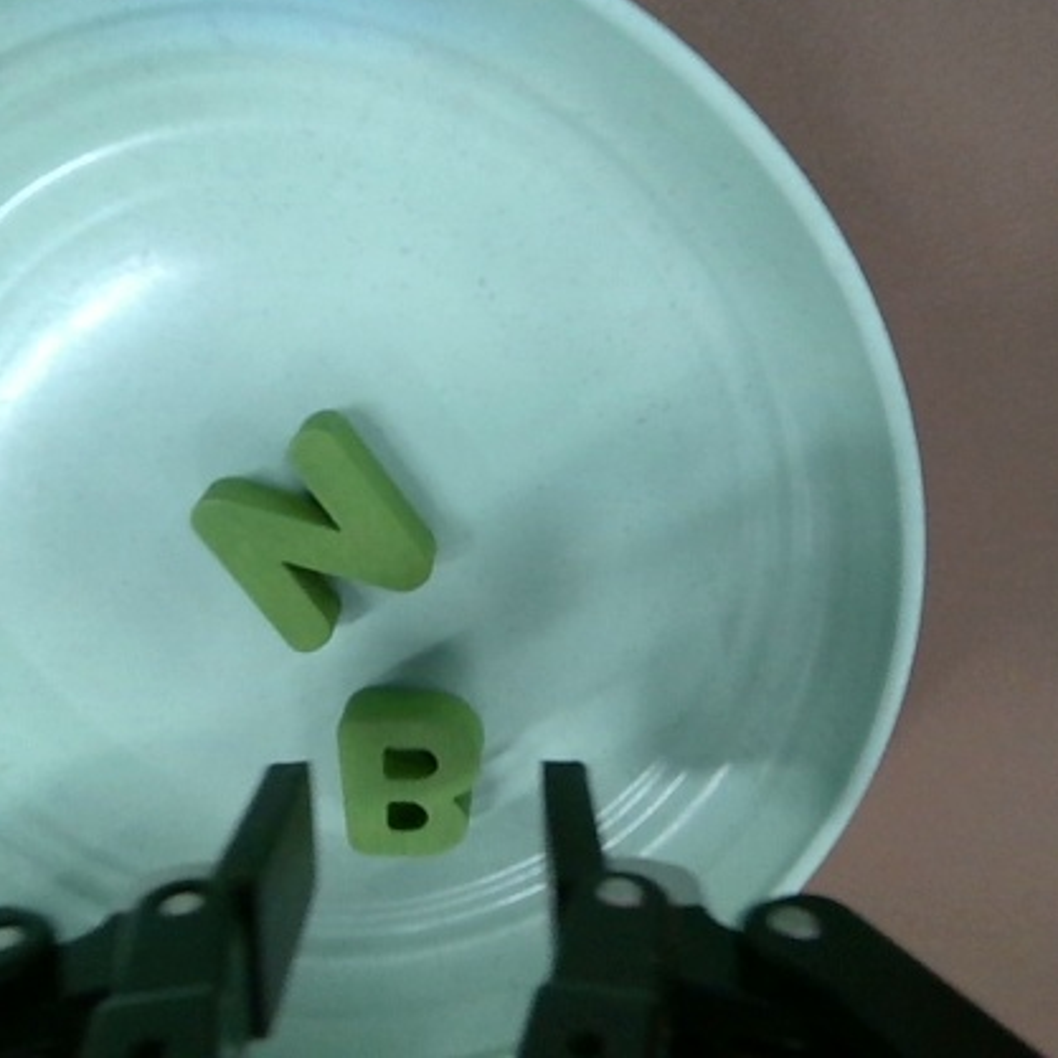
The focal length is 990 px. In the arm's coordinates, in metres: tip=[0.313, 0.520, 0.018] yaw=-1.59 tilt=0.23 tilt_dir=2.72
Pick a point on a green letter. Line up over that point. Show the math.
Green letter: at (409, 742)
Where the gripper would land: (430, 789)
Error right in the image ≈ -0.002 m
Error up in the image ≈ 0.010 m
Image right, in the arm's axes = (cos(yaw), sin(yaw)) = (cos(-1.59), sin(-1.59)) = (-0.019, -1.000)
Image up, in the arm's axes = (-sin(yaw), cos(yaw)) = (1.000, -0.019)
Move = error right × image right + error up × image up = -0.002 × (-0.019, -1.000) + 0.010 × (1.000, -0.019) = (0.010, 0.002) m
Goal = tip + move = (0.313, 0.520) + (0.010, 0.002) = (0.323, 0.522) m
Distance to move = √(0.010² + 0.002²) = 0.010 m
Lined up before the move (within 0.02 m)? 0.010 < 0.02, so yes
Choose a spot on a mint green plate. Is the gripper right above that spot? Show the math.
Mint green plate: at (110, 168)
Where the gripper would land: (430, 789)
Error right in the image ≈ -0.046 m
Error up in the image ≈ 0.103 m
Image right, in the arm's axes = (cos(yaw), sin(yaw)) = (cos(-1.59), sin(-1.59)) = (-0.019, -1.000)
Image up, in the arm's axes = (-sin(yaw), cos(yaw)) = (1.000, -0.019)
Move = error right × image right + error up × image up = -0.046 × (-0.019, -1.000) + 0.103 × (1.000, -0.019) = (0.104, 0.044) m
Goal = tip + move = (0.313, 0.520) + (0.104, 0.044) = (0.417, 0.564) m
Distance to move = √(0.104² + 0.044²) = 0.113 m
Lined up (within 0.02 m)? 0.113 ≥ 0.02, so no
